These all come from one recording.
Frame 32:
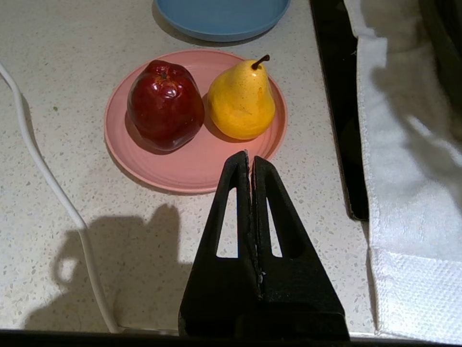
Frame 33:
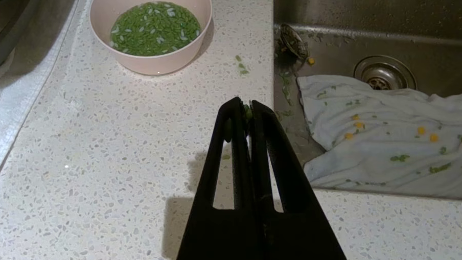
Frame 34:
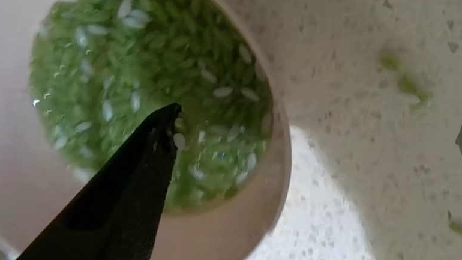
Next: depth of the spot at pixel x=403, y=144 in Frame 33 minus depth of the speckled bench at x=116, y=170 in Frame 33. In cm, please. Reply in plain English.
The gap is 22.7 centimetres.

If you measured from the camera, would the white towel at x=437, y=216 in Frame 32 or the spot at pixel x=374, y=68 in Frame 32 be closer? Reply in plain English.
Should be the white towel at x=437, y=216 in Frame 32.

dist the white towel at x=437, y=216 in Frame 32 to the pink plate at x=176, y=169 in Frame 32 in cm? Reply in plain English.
About 25.4 centimetres.

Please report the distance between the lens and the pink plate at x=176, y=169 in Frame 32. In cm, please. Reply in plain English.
Approximately 31.4 centimetres.

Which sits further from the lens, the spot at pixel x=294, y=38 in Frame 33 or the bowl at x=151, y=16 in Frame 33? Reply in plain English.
Farther: the spot at pixel x=294, y=38 in Frame 33

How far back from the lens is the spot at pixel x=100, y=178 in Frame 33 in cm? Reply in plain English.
Roughly 30.6 centimetres from the viewpoint.

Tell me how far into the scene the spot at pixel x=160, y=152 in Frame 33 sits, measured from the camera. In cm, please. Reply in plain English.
The depth is 31.8 centimetres.

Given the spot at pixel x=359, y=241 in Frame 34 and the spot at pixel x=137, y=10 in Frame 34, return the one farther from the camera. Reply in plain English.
The spot at pixel x=359, y=241 in Frame 34 lies farther out.

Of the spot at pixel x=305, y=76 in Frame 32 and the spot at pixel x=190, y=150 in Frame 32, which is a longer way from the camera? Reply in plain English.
It would be the spot at pixel x=305, y=76 in Frame 32.

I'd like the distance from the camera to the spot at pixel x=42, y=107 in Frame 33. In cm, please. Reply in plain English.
Its depth is about 33.4 centimetres.

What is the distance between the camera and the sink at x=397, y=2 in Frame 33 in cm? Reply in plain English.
57.7 centimetres or so.

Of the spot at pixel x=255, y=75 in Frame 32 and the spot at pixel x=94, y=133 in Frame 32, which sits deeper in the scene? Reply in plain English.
The spot at pixel x=94, y=133 in Frame 32 lies farther out.

